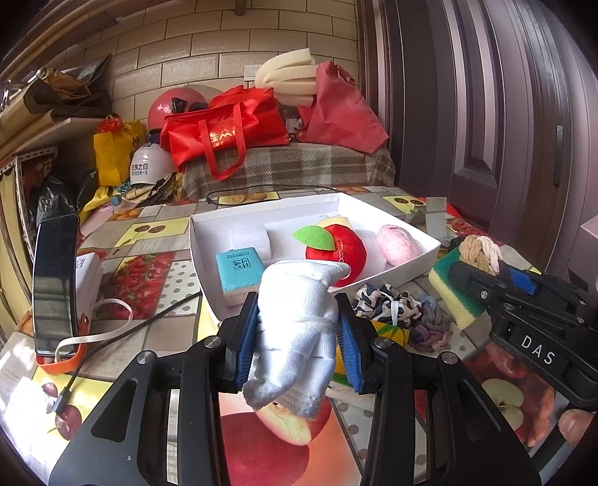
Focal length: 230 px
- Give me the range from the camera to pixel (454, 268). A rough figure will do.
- I'd estimate 5 inches.
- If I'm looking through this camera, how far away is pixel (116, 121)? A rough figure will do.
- 22 inches or so.
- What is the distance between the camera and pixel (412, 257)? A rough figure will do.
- 11 inches or so.
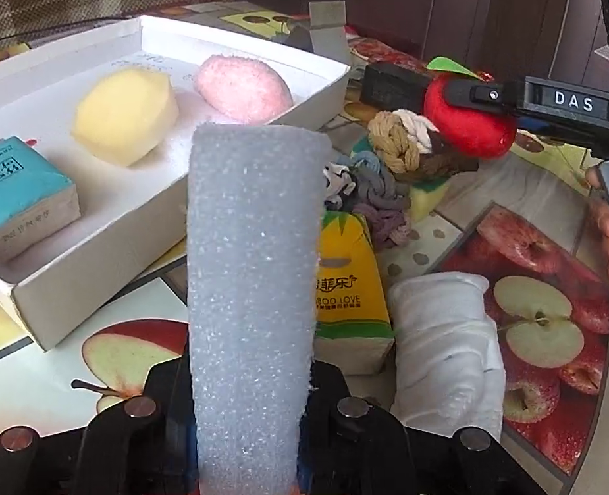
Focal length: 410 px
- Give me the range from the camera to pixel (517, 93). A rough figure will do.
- I'd estimate 7 inches.
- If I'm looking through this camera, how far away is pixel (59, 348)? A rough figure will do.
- 6 inches or so.
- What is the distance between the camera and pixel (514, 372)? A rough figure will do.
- 7 inches or so.
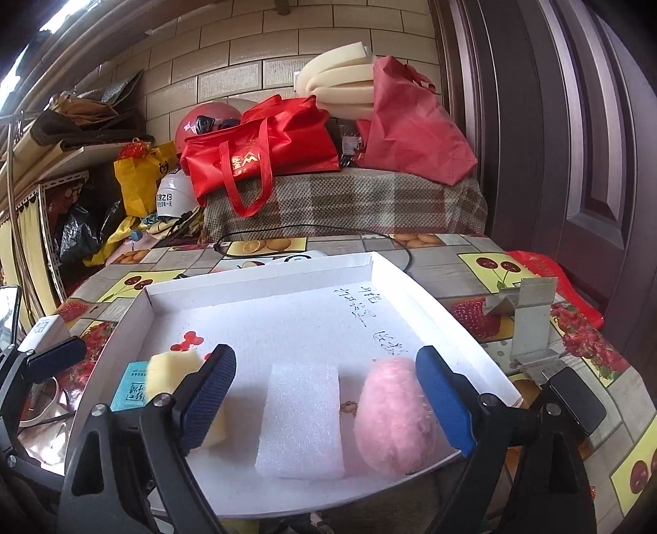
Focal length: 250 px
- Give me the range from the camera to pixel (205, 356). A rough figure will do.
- I'd estimate 8 inches.
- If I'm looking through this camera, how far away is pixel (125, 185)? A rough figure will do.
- 24 inches or so.
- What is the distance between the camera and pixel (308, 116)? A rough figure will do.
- 20 inches or so.
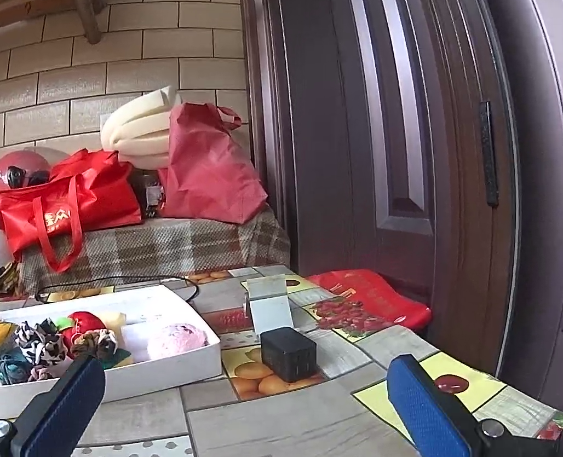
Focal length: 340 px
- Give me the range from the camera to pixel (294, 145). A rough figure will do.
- I'd estimate 35 inches.
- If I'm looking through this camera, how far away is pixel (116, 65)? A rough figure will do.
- 41 inches or so.
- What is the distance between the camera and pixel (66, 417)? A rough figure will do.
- 3 inches or so.
